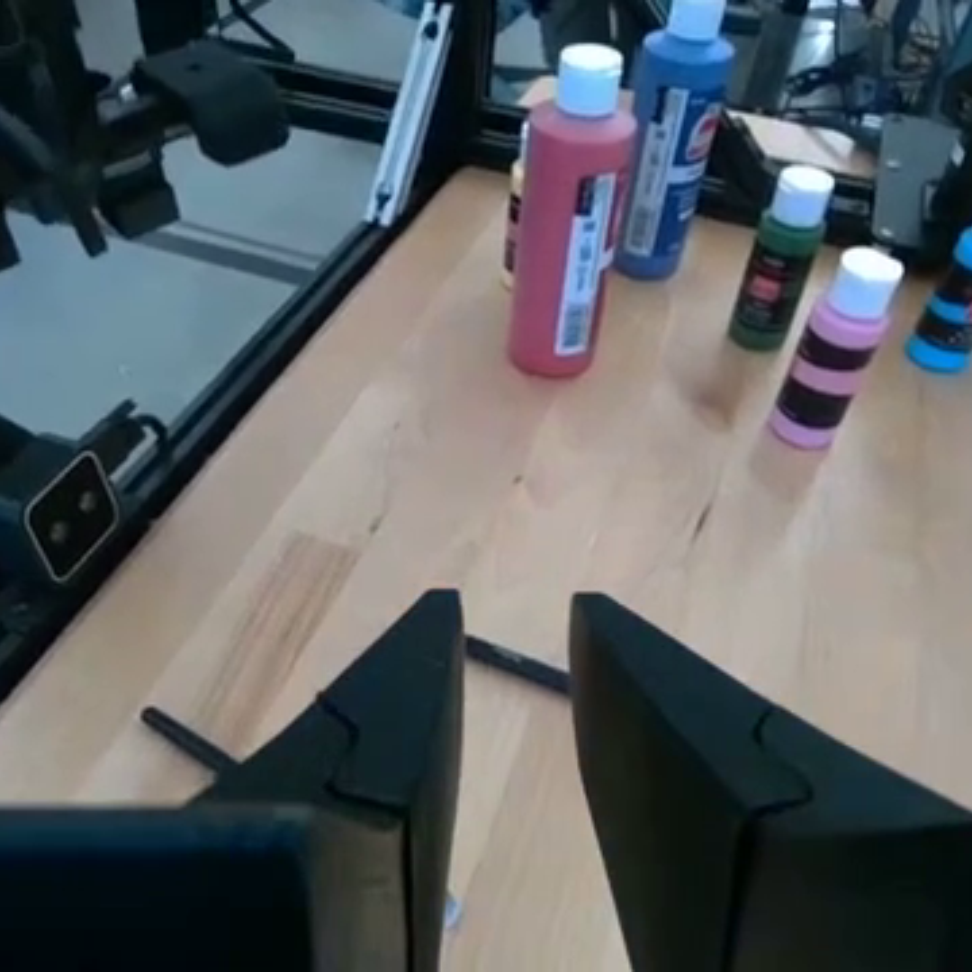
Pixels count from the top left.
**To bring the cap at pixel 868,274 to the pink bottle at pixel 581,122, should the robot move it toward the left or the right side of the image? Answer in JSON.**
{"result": "left"}

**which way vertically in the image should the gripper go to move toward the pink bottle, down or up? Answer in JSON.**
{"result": "up"}

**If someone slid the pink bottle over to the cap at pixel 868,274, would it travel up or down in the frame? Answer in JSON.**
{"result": "down"}

